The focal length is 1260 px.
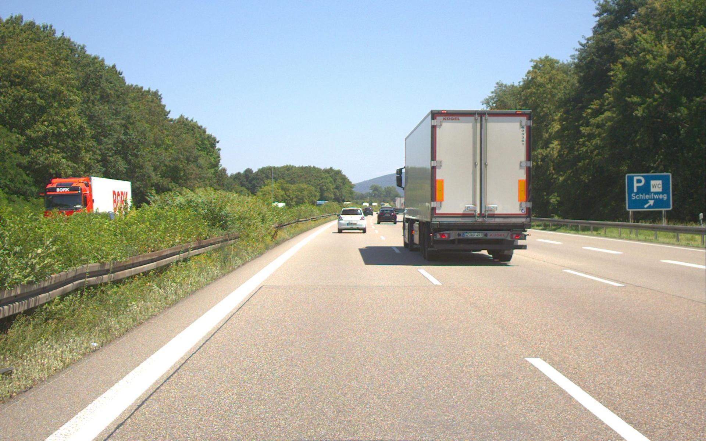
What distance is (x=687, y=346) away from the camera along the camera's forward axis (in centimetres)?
1389

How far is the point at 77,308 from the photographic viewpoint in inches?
568

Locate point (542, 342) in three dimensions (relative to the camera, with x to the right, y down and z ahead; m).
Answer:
(2.15, 1.41, 14.13)

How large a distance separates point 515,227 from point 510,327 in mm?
15663

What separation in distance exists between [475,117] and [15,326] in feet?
65.0

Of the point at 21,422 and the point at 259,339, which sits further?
the point at 259,339

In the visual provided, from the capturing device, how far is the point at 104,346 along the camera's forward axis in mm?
13421

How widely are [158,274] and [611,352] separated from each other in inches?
418

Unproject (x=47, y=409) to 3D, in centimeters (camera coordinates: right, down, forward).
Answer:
(-226, 144, 939)

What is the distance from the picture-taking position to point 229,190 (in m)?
36.4

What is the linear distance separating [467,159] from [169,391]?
21.7 meters

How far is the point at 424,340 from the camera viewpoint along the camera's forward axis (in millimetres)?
14378

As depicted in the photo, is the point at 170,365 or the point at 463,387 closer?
the point at 463,387

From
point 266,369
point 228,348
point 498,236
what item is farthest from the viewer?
point 498,236

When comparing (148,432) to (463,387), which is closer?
(148,432)

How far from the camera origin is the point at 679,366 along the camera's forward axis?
12.1 m

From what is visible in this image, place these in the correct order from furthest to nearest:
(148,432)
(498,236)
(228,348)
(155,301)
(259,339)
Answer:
(498,236), (155,301), (259,339), (228,348), (148,432)

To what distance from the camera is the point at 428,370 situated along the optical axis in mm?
11648

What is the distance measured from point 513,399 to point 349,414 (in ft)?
4.75

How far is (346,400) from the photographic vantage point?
9859 mm

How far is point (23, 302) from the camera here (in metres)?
12.9

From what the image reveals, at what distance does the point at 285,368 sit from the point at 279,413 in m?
2.54

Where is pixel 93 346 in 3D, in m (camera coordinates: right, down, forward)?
(-2.68, 1.36, 13.13)
